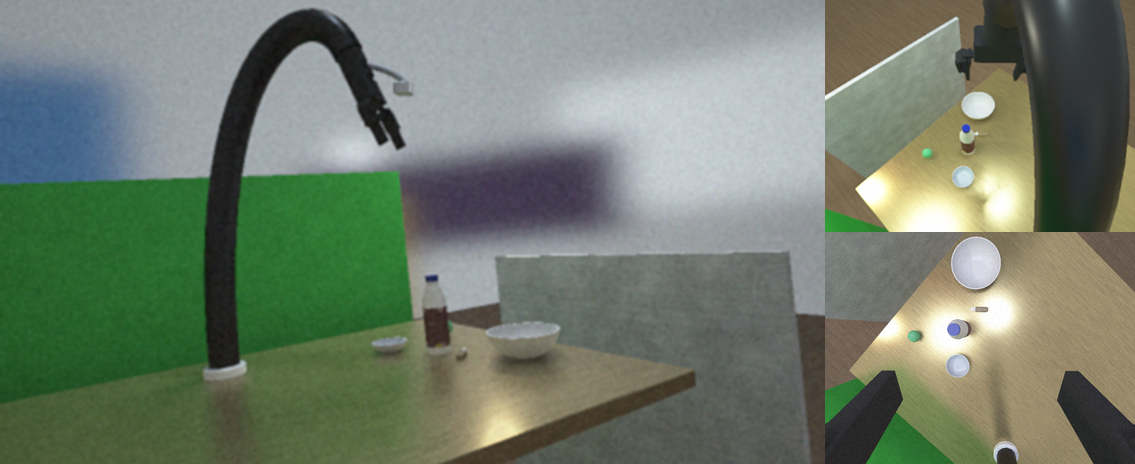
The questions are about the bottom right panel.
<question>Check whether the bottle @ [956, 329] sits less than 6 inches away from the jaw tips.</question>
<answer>No</answer>
